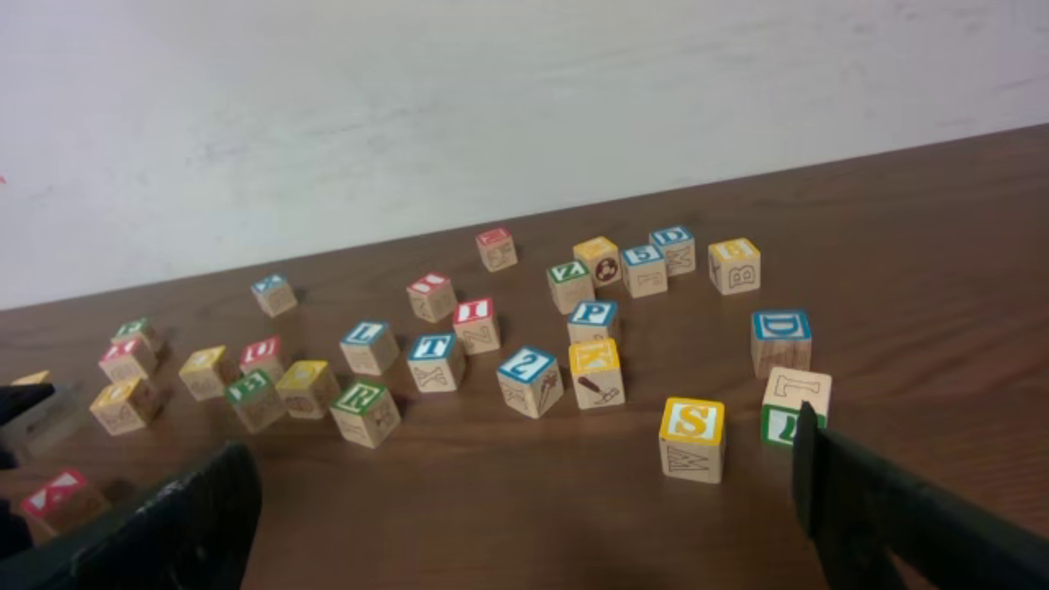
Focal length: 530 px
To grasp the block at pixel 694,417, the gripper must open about 3 centimeters.
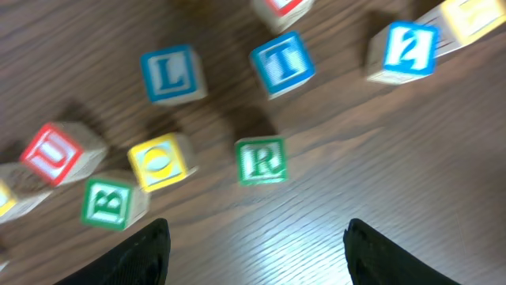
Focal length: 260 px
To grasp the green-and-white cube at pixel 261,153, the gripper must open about 3 centimeters.
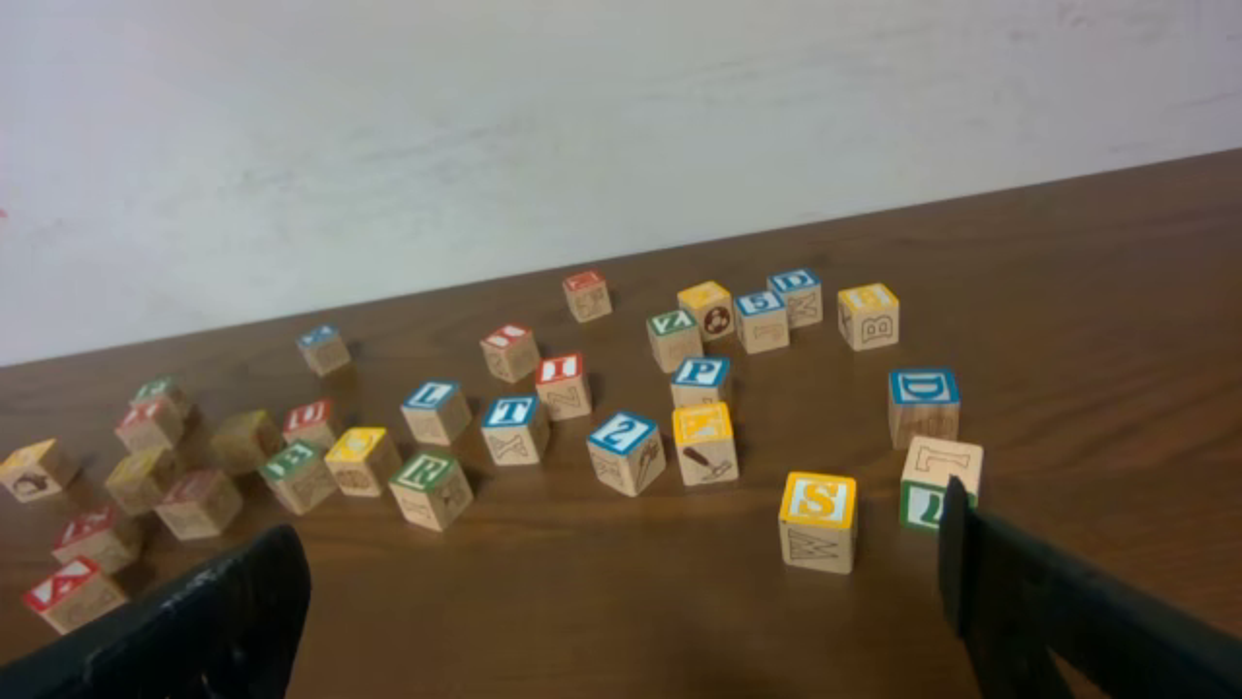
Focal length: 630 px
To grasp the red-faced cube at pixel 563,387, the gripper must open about 3 centimeters.
